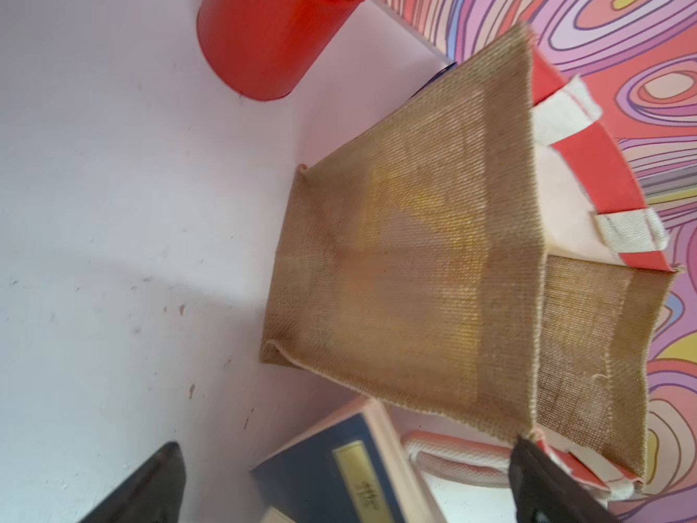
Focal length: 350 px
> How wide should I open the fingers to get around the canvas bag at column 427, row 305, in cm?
17.4
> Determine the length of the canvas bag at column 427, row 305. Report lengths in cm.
33.5
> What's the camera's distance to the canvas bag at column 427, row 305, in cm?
20.1
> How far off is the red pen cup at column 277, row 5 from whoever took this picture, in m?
0.248
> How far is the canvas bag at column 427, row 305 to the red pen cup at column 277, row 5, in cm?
22.1
